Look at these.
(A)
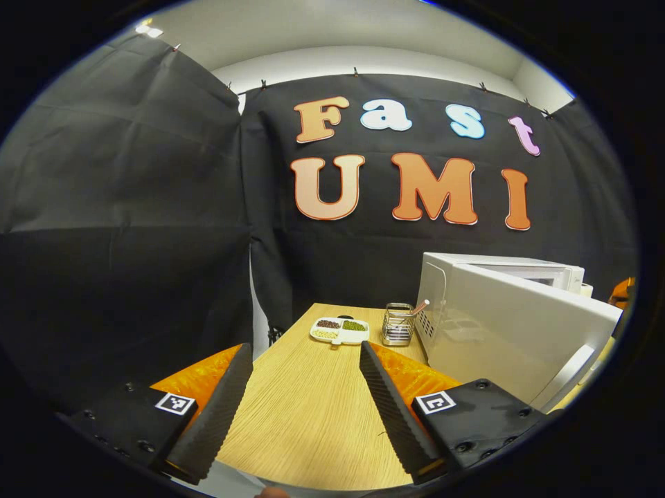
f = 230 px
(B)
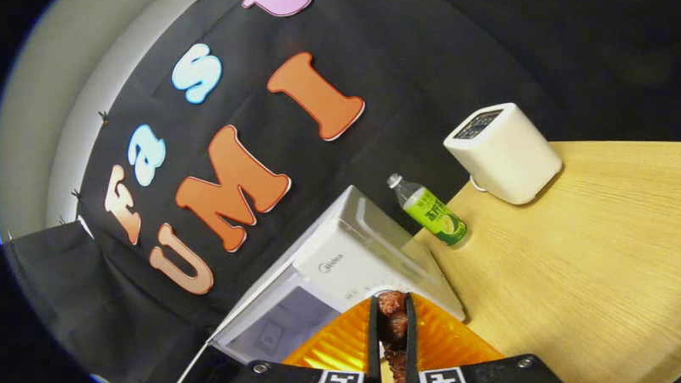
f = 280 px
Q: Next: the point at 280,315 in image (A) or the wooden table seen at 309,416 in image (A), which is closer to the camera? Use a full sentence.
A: Depth-wise, of the point at 280,315 in image (A) and the wooden table seen at 309,416 in image (A), the nearer is the wooden table seen at 309,416 in image (A).
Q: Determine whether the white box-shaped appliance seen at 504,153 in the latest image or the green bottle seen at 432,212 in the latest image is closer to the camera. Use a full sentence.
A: When the white box-shaped appliance seen at 504,153 in the latest image and the green bottle seen at 432,212 in the latest image are compared by distance to the camera, the closer is the white box-shaped appliance.
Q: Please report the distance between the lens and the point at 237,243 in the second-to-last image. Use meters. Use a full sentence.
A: The point at 237,243 in the second-to-last image is at a depth of 0.897m.
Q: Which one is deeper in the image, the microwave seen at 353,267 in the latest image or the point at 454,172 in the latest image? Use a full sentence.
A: Of the pair the point at 454,172 in the latest image and the microwave seen at 353,267 in the latest image, the one farther out is the point at 454,172 in the latest image.
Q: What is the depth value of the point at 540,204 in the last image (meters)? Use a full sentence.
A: Looking through the camera, the point at 540,204 in the last image is about 0.340m away.
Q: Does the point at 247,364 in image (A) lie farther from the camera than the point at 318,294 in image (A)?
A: No
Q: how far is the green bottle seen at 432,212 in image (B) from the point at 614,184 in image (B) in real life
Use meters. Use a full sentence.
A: The direct distance between the point at 614,184 in image (B) and the green bottle seen at 432,212 in image (B) works out to 0.313m.
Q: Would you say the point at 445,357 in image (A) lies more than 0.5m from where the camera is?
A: No
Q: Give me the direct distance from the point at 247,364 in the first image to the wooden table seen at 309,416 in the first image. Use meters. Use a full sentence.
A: Going straight from the point at 247,364 in the first image to the wooden table seen at 309,416 in the first image covers 0.230m.
